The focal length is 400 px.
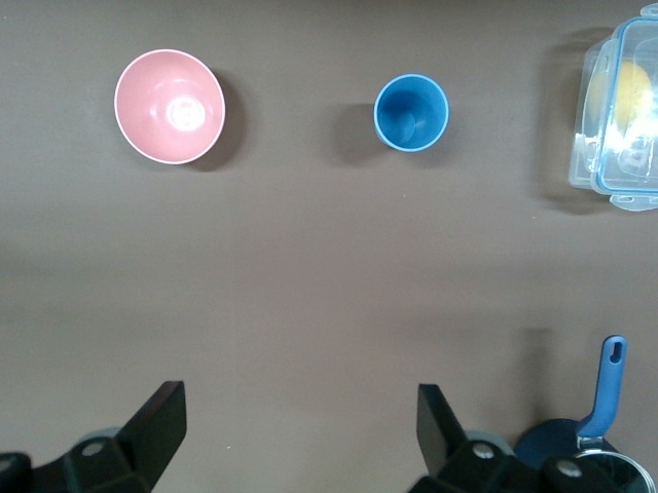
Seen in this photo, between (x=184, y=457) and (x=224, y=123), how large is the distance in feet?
1.700

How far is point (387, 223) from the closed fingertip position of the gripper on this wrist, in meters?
0.422

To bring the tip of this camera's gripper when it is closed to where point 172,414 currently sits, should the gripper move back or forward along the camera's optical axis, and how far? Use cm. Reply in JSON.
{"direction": "back", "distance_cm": 2.6}

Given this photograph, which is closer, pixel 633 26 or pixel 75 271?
pixel 633 26

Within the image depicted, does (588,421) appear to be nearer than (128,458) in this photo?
No

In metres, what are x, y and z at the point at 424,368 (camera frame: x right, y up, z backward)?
(0.140, -0.183, -0.603)

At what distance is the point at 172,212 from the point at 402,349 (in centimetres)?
39.1

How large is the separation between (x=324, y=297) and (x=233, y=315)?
13.6 centimetres

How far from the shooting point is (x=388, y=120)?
0.534 m

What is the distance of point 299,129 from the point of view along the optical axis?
542 mm

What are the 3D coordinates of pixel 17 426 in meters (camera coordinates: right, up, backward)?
(-0.489, -0.279, -0.616)

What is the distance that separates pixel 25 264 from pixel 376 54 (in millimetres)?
579

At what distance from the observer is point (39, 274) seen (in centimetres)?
57.4

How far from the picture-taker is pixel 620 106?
1.581 ft

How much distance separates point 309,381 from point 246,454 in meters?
0.162

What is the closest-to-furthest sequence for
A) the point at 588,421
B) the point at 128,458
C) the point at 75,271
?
the point at 128,458 → the point at 588,421 → the point at 75,271

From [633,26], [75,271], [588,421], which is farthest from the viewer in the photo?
[75,271]

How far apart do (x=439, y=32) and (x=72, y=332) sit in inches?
26.58

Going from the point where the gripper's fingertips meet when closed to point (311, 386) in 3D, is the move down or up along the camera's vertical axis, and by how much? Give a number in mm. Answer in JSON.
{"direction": "down", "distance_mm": 152}

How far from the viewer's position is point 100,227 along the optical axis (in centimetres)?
56.3

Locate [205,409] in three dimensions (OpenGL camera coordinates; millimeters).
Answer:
(-196, -250, -613)

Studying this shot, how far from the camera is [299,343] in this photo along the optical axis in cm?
59.5

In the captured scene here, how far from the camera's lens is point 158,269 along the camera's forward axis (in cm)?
57.5

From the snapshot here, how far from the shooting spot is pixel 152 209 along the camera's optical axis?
0.560 metres

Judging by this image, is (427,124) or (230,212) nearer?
(427,124)

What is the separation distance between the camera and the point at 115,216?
561 mm

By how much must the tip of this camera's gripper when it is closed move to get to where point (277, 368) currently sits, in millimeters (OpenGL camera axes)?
(-72, -122, -437)
